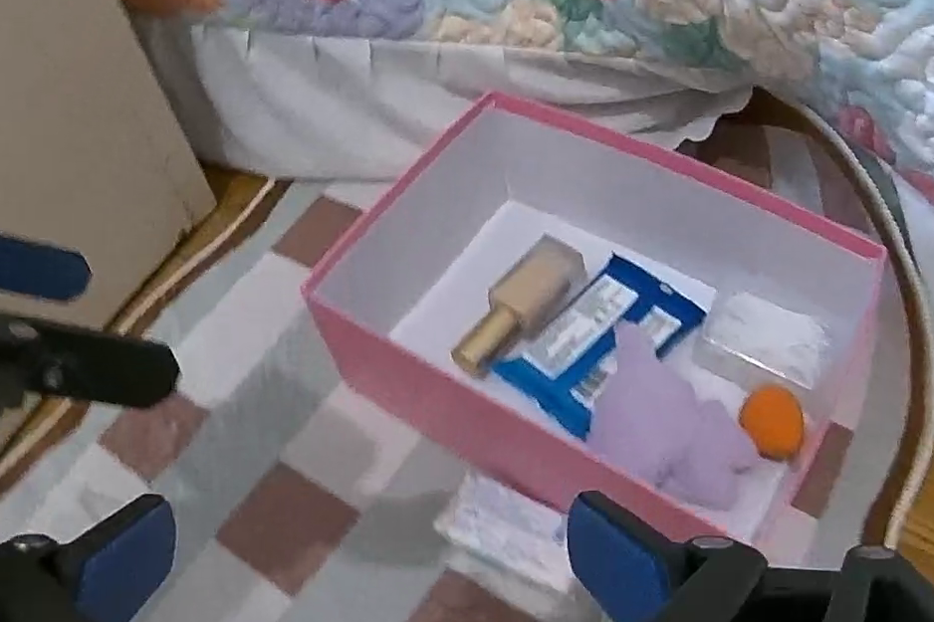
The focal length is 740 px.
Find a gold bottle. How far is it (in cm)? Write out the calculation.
Position in the image: (516, 307)
Edges: (495, 285), (538, 328)
Size in the image = √((538 − 495)² + (328 − 285)²) = 61 px
True size ≈ 3.9 cm
Depth = focal length × true size / size in the image = 740 × 3.9 / 61 = 47.3 cm
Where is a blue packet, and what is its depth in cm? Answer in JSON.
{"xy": [585, 336], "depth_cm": 46.0}
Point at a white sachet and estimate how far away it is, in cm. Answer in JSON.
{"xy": [506, 530], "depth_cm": 40.0}
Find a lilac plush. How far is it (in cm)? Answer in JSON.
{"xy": [665, 416], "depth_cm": 39.8}
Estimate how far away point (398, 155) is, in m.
0.581
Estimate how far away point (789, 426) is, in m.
0.375
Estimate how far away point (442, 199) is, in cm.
49.2
